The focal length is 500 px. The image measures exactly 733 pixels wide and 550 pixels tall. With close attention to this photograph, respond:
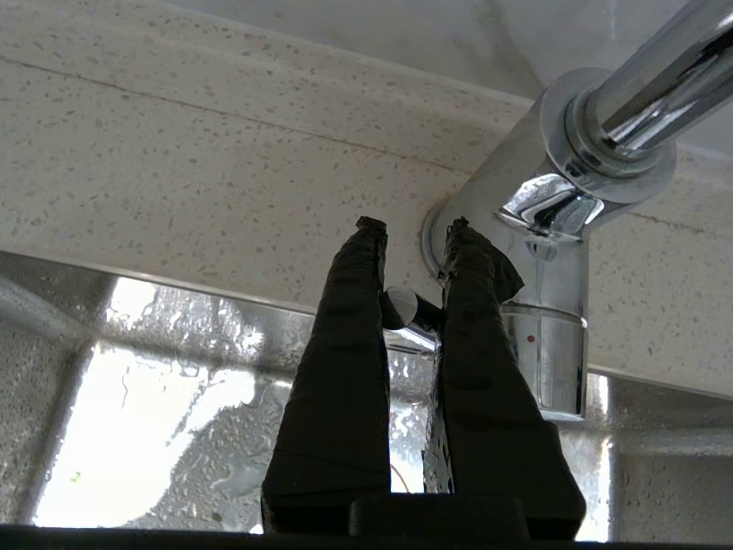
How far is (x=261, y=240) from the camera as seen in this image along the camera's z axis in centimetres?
26.0

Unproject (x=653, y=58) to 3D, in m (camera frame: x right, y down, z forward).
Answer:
(0.077, -0.059, 0.137)

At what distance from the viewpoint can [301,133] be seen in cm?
27.4

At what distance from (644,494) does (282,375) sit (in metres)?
0.321

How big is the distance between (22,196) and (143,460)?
24.4cm

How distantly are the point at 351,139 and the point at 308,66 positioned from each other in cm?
4.7

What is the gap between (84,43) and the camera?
0.823 ft

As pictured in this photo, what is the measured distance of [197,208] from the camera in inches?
10.18

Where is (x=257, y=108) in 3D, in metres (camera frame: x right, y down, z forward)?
(-0.059, -0.090, 0.270)

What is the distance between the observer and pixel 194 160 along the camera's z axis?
264 mm

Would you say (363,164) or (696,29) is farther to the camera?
(363,164)

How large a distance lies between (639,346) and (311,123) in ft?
0.727

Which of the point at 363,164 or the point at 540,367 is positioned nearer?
the point at 540,367

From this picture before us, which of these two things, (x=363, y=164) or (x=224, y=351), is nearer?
(x=363, y=164)

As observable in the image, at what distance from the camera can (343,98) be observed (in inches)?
10.73

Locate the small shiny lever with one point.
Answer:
(402, 305)

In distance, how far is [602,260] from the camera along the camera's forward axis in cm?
29.1

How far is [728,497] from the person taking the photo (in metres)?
0.350
